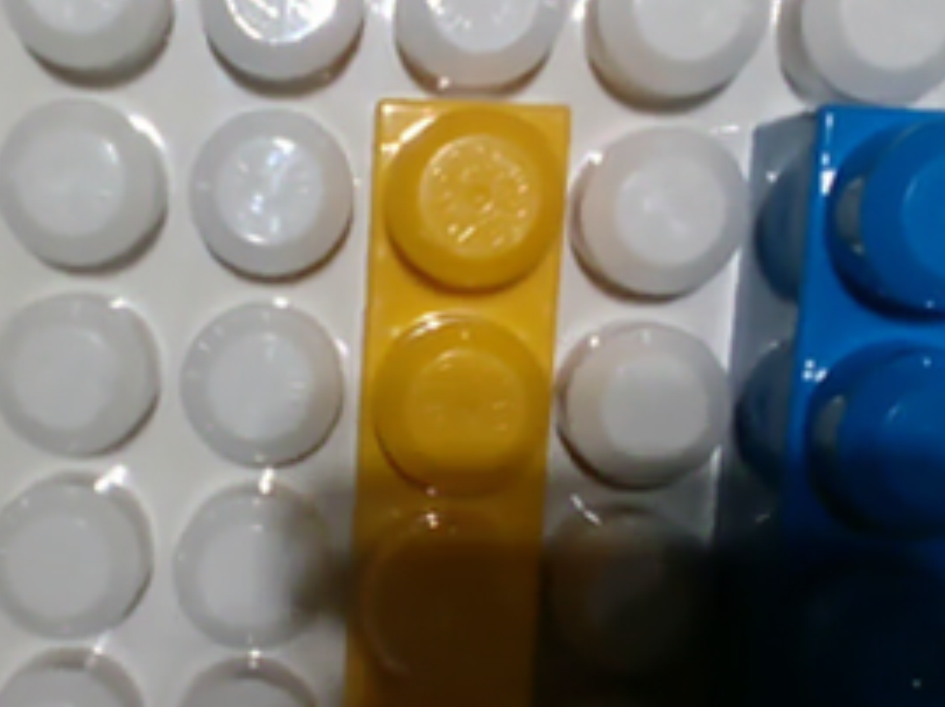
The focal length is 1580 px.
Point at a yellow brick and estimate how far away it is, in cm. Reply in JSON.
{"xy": [467, 159], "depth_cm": 24.2}
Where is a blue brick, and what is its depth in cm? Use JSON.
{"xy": [873, 484], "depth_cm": 22.5}
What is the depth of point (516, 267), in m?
0.24
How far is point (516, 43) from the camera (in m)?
0.25
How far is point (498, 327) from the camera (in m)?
0.25
